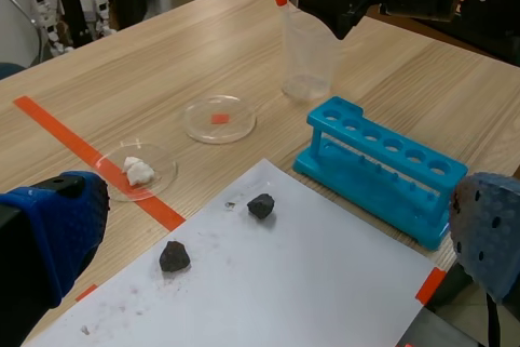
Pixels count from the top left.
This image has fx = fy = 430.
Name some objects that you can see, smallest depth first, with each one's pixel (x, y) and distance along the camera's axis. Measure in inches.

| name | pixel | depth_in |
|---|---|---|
| blue test tube rack | [402, 182] | 16.9 |
| white rock | [139, 172] | 17.5 |
| clear petri dish | [165, 167] | 18.5 |
| clear petri dish | [214, 119] | 20.8 |

